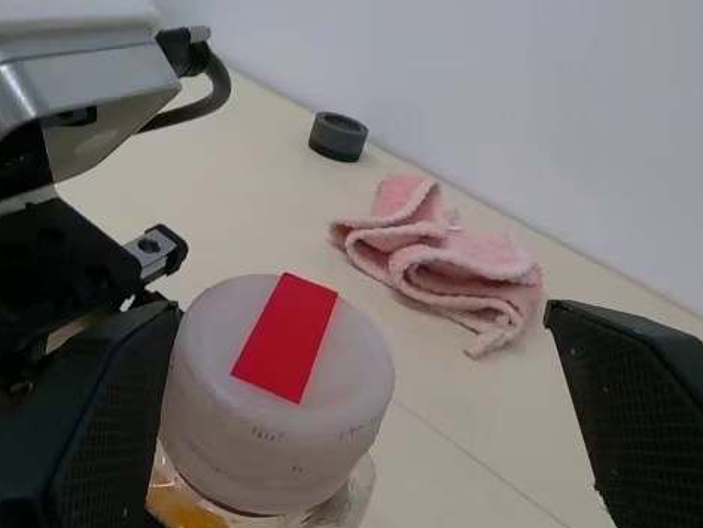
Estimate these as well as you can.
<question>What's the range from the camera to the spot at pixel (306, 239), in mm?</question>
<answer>~494 mm</answer>
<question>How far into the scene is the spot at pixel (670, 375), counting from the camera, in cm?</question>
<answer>~7.3 cm</answer>
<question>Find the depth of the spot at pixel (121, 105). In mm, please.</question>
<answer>~101 mm</answer>
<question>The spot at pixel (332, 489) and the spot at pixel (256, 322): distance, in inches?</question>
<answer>~1.4 in</answer>
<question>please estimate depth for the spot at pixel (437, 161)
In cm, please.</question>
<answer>~71.8 cm</answer>
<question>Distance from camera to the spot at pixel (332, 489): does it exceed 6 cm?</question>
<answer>yes</answer>
